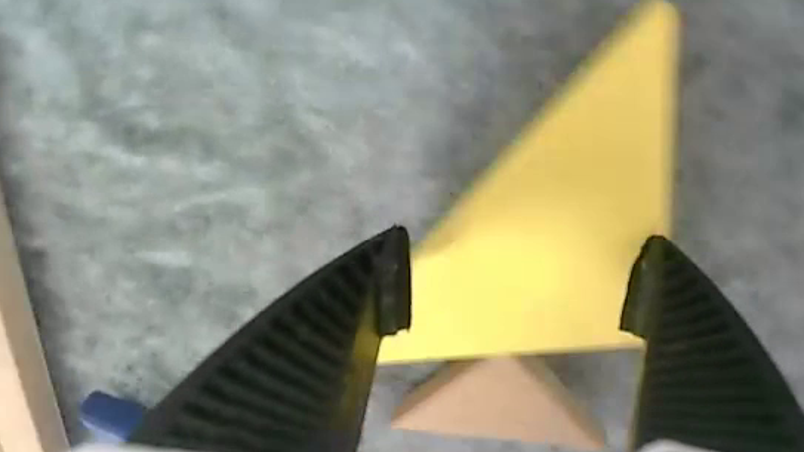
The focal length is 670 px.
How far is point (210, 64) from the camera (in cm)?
12.2
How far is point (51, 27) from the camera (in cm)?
11.9
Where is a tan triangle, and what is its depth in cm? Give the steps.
Location: (495, 400)
Opposite edges: (417, 388), (586, 406)
Size in the image = √((586 - 417)² + (406 - 388)²) = 170 px
True size ≈ 4.0 cm
Distance from the camera = focal length · true size / size in the image = 670 · 4.0 / 170 = 15.8 cm
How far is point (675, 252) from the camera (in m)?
0.117
